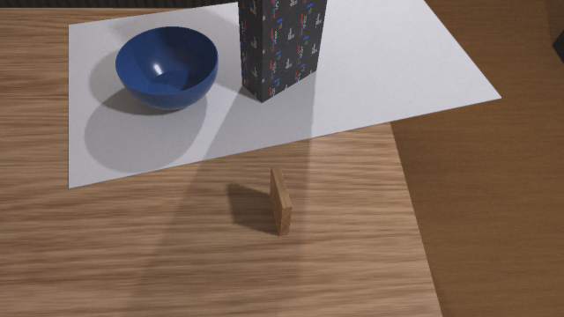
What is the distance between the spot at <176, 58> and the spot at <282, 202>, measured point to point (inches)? 13.7 inches
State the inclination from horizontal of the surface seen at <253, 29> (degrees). 90°
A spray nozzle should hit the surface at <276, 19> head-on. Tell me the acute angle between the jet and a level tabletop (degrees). 0°
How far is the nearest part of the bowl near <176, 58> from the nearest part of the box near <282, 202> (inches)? 6.9 inches
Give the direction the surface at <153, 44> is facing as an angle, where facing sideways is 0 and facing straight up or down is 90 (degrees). 17°
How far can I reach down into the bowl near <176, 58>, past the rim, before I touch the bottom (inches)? 2.5 inches
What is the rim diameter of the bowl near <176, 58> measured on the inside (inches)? 5.7 inches
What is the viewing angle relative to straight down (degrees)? 35°
